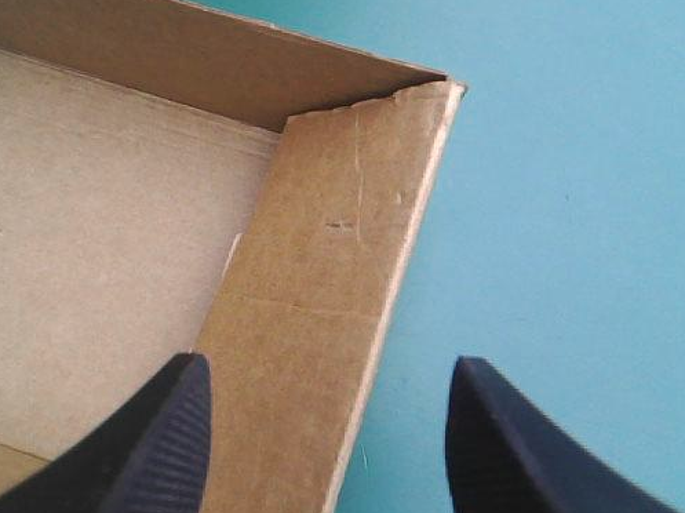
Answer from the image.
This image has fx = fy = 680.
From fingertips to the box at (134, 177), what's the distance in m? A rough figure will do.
About 0.24 metres.

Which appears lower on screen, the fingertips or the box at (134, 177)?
The fingertips.

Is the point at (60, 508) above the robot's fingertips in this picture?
No.

